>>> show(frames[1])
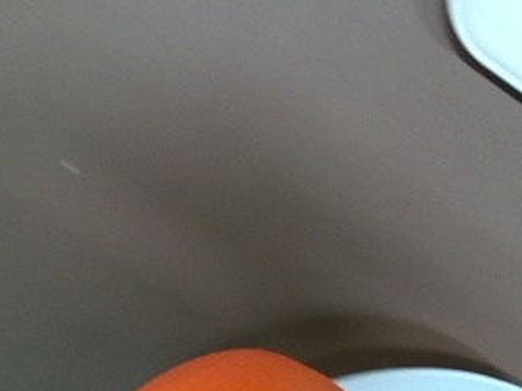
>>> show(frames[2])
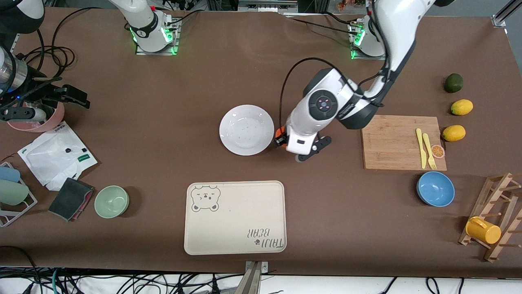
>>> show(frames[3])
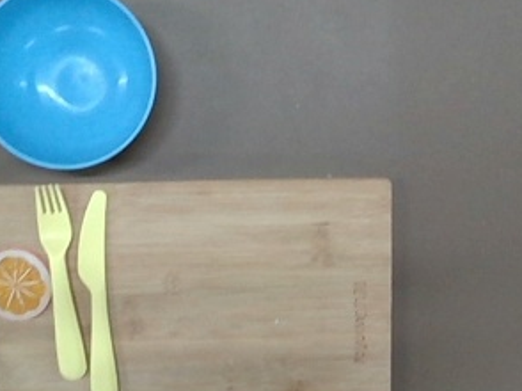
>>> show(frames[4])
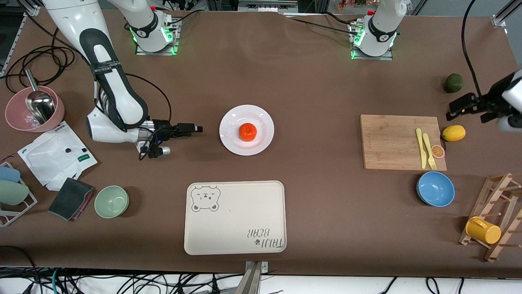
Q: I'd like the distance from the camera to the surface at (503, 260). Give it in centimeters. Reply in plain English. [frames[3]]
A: The depth at the surface at (503, 260) is 57.6 cm.
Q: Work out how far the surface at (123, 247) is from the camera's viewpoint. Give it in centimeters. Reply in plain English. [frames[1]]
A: The camera sees the surface at (123, 247) at a depth of 30.6 cm.
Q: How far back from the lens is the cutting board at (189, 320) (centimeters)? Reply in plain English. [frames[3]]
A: The estimated depth of the cutting board at (189, 320) from the camera is 56.1 cm.
